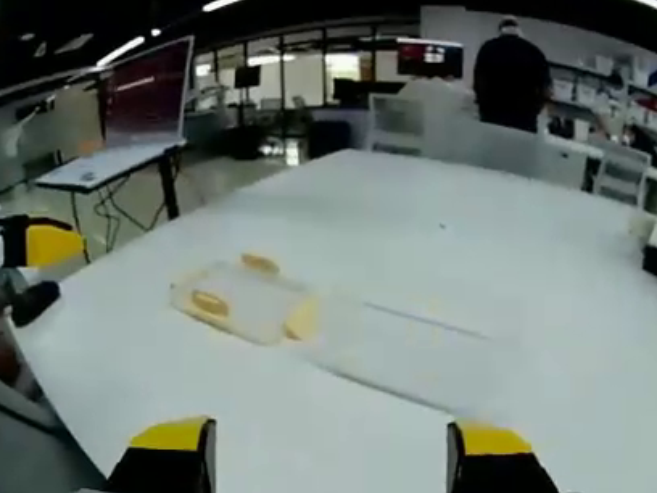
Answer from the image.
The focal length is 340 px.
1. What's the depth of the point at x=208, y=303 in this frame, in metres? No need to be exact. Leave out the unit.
0.35
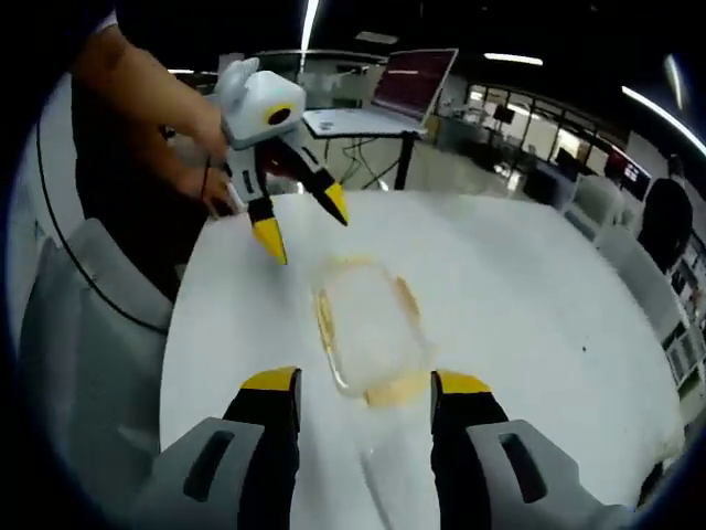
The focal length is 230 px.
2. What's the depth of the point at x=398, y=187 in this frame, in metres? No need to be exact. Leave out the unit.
0.78
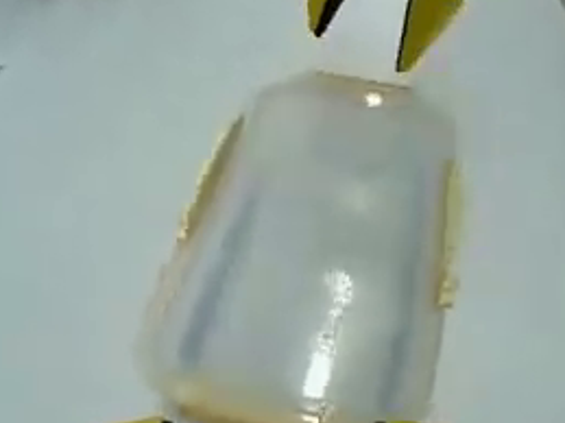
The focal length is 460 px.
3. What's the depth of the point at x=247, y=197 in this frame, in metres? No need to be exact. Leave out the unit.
0.29
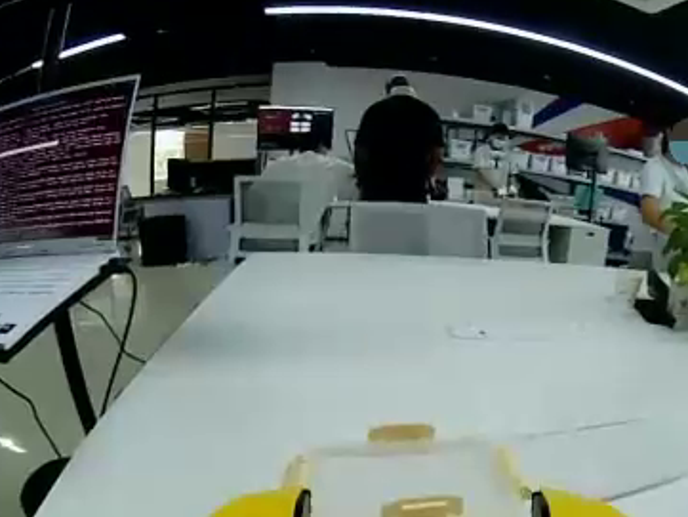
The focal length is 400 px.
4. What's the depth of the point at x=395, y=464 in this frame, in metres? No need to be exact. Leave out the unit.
0.33
